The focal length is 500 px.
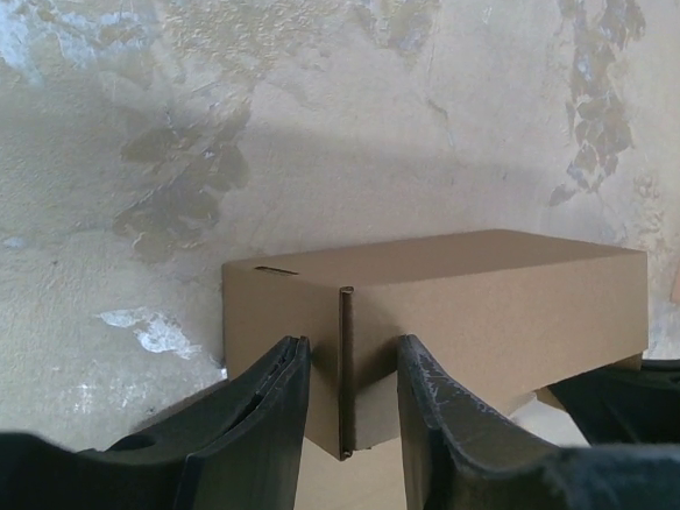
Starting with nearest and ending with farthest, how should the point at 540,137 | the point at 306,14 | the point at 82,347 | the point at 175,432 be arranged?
the point at 175,432, the point at 82,347, the point at 306,14, the point at 540,137

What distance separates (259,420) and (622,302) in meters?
0.184

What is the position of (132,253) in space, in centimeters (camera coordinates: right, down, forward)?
(-7.7, -0.1, 19.3)

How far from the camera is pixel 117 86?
0.182 metres

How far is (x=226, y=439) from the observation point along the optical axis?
7.3cm

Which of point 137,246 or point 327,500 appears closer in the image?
point 137,246

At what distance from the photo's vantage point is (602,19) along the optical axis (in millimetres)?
335

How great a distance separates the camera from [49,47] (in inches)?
6.67

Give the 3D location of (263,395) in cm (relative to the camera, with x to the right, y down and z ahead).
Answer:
(-1.4, 2.7, 9.7)

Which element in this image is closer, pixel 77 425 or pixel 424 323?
pixel 424 323

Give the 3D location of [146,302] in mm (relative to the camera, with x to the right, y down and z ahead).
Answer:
(-75, 18, 199)

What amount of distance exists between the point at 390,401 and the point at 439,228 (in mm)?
151

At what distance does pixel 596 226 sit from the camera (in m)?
0.375

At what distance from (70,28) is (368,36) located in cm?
12.3

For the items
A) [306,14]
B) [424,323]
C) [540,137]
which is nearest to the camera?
[424,323]

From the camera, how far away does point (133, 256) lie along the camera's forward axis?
0.194 metres

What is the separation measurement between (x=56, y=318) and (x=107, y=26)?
10.3 cm

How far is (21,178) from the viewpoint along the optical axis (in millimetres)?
171

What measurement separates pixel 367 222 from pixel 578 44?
0.672ft

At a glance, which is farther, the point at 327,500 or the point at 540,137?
the point at 540,137

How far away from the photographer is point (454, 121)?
0.273m

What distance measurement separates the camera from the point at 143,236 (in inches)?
7.66
